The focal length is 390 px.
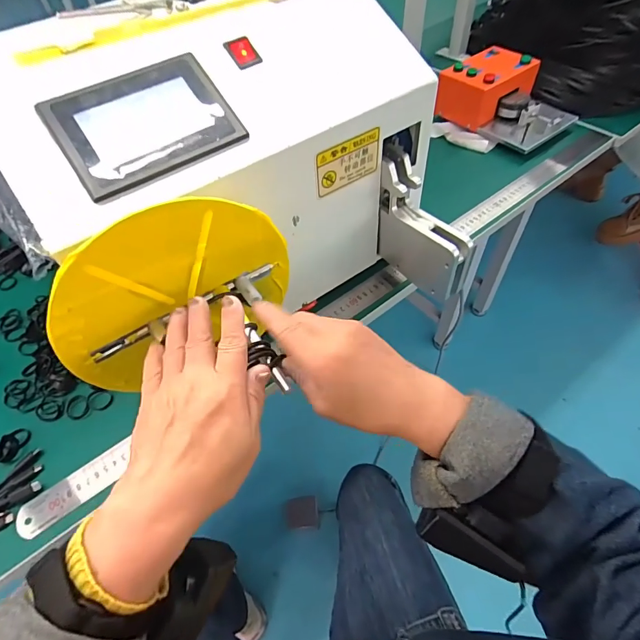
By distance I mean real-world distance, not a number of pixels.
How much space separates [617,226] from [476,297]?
60.7 centimetres

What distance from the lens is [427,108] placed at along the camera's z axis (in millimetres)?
428

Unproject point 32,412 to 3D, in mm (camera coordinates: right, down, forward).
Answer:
(-346, 111, 475)

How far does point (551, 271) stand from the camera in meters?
1.65

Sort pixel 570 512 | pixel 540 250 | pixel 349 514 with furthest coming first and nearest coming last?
pixel 540 250 > pixel 349 514 > pixel 570 512

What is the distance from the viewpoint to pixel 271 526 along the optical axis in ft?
3.81

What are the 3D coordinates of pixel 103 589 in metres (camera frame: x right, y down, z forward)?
(-0.110, 0.137, 0.201)

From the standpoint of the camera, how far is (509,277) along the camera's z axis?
5.677ft

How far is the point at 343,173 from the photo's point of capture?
1.353 feet

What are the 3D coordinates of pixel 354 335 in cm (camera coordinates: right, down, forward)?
(2.3, 1.0, 26.3)

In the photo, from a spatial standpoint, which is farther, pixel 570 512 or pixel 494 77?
pixel 494 77

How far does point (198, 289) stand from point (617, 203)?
1.82 metres

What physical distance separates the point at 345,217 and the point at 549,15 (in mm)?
800

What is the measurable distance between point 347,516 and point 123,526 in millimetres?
498

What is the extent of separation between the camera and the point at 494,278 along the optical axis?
1292 millimetres

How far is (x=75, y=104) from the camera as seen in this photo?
32.3 cm

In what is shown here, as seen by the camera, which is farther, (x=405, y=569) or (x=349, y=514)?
(x=349, y=514)

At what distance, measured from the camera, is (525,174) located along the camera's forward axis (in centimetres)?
69.6

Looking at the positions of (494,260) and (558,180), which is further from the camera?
(494,260)

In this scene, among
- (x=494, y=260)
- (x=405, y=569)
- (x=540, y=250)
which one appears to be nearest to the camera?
(x=405, y=569)

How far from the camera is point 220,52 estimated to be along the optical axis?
366 mm

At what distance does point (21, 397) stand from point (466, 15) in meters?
1.17

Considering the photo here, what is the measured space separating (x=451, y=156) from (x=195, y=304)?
68.2 centimetres
